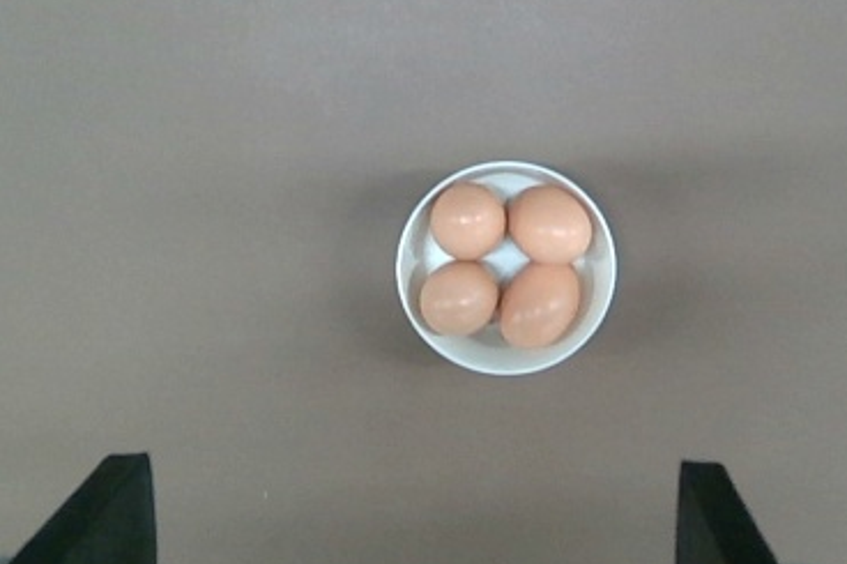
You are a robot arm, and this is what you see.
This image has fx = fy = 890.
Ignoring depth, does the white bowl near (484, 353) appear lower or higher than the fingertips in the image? higher
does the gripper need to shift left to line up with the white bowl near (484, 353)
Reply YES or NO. NO
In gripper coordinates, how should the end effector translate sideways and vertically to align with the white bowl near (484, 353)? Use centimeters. 1.5 centimeters to the right, 9.1 centimeters down
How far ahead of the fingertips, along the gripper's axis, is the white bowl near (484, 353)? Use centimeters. about 33.3 centimeters
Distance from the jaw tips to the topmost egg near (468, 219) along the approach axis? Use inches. about 12.4 inches
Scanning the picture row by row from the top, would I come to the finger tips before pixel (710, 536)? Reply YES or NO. YES
